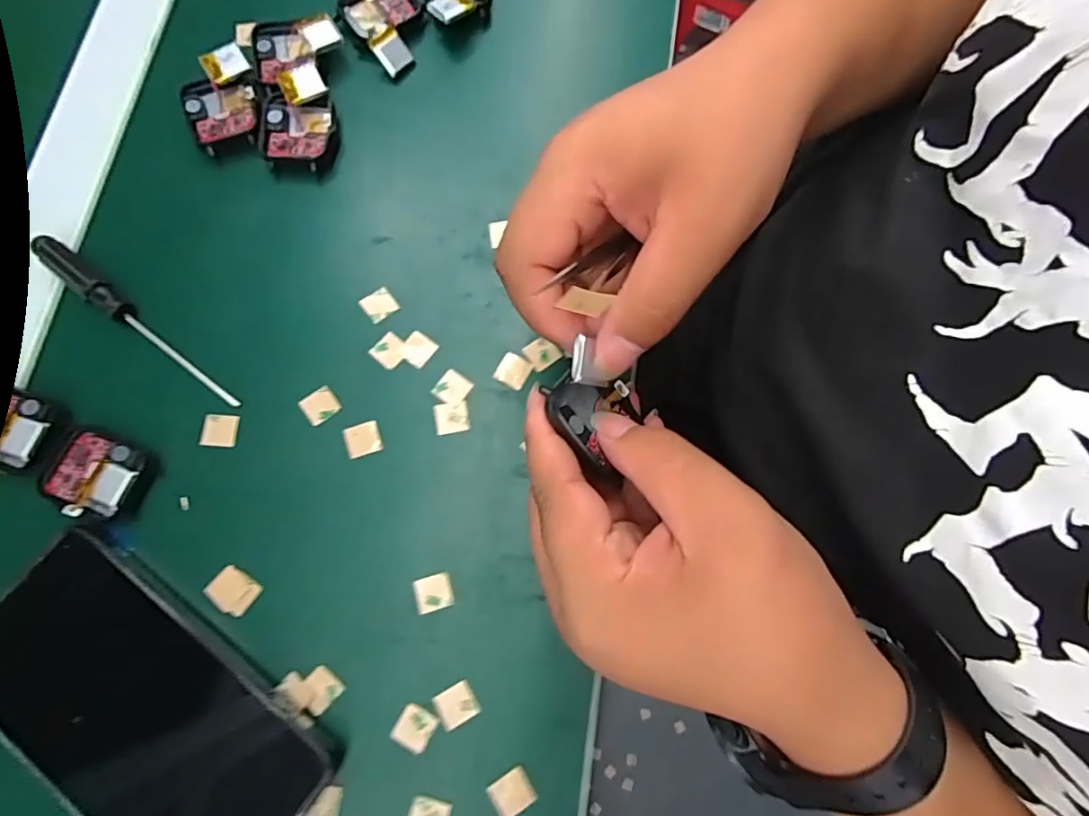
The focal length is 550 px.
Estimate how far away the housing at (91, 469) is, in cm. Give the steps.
Edge pixels: (55, 460), (138, 506)
Actual span ≈ 4.4 cm
Span in the image = √((138 - 55)² + (506 - 460)²) = 95 px
Distance = focal length × actual span / span in the image = 550 × 4.4 / 95 = 25.5 cm
